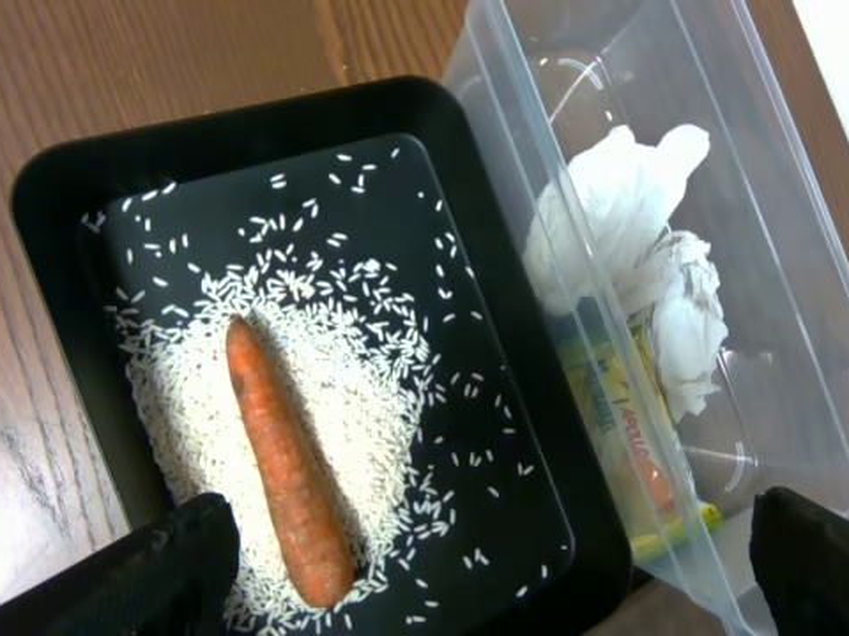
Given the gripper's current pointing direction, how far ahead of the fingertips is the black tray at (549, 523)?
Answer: 0.153 metres
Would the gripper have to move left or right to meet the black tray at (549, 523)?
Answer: right
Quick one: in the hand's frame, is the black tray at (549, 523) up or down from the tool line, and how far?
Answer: 0.158 metres down
